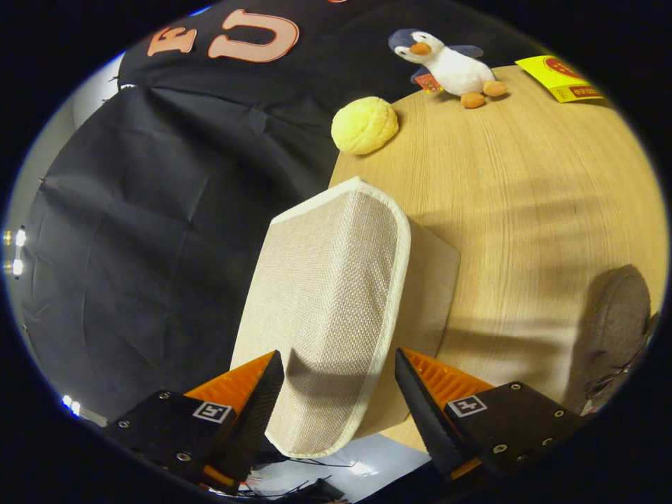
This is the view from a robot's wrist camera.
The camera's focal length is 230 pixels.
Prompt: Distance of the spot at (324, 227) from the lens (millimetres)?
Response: 163 millimetres

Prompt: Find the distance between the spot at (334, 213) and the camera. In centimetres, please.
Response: 16 centimetres

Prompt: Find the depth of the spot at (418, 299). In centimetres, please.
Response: 18 centimetres

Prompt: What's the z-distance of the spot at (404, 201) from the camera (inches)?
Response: 14 inches

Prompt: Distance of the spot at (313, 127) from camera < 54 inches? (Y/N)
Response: Y

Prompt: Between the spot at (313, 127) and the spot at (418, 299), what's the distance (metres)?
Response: 0.93 metres

